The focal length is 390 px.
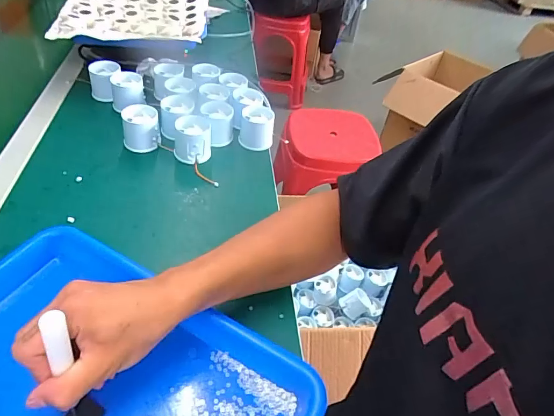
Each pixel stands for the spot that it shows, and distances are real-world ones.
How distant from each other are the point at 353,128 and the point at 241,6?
0.480 m

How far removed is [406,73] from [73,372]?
1473mm

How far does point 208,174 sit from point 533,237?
419mm

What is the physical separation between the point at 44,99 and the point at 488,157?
667 millimetres

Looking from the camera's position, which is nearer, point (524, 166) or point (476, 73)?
point (524, 166)

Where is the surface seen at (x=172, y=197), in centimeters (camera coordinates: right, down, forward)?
(-14.1, -1.6, 51.5)

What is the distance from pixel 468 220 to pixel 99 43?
2.089 ft

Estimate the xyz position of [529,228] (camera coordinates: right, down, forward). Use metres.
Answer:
(0.134, 0.010, 0.216)

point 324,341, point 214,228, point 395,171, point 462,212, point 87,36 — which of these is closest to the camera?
point 462,212

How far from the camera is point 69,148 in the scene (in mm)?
558

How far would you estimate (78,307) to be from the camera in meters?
0.281

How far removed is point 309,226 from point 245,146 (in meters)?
0.244

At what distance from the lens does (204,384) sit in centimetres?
35.5

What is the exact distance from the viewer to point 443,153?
285 mm

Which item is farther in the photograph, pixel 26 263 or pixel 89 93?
pixel 89 93

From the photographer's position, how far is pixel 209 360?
0.373m

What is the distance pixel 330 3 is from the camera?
1.804m

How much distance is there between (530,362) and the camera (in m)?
0.202

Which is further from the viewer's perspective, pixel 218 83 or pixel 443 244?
pixel 218 83

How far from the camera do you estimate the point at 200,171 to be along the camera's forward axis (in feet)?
1.827

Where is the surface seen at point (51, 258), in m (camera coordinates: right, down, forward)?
(-0.238, 0.052, 0.403)

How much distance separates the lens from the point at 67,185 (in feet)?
1.648

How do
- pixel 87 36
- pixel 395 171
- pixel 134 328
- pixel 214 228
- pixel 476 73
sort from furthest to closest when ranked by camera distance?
pixel 476 73, pixel 87 36, pixel 214 228, pixel 395 171, pixel 134 328
